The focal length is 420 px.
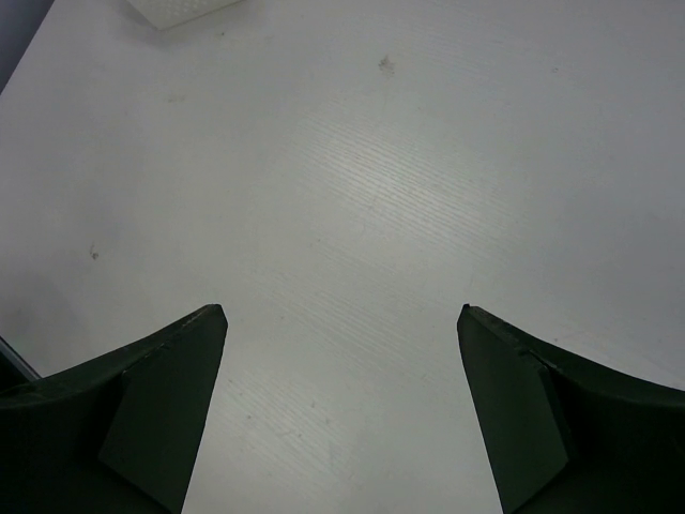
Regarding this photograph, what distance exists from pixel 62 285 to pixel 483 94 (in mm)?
462

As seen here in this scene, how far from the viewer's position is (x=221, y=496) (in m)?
0.353

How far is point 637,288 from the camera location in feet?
0.942

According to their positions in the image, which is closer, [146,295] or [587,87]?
[587,87]

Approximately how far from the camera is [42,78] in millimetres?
528

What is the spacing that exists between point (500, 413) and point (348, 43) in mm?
377

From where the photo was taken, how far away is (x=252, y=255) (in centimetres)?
38.6

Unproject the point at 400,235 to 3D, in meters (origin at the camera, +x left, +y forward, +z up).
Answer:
(-0.051, 0.346, 0.017)

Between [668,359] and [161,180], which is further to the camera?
[161,180]

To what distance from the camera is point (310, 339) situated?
1.159 feet

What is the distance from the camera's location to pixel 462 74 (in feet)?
1.166

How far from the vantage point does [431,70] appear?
1.197 feet

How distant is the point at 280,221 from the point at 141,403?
300 millimetres

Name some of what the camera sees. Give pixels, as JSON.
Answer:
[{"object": "organizer", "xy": [177, 9]}]

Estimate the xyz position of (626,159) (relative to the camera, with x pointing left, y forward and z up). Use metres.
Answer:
(-0.210, 0.304, 0.070)

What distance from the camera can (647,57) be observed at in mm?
313

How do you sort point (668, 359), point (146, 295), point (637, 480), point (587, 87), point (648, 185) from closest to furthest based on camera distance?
point (637, 480) → point (668, 359) → point (648, 185) → point (587, 87) → point (146, 295)

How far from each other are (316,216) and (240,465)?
0.221 m
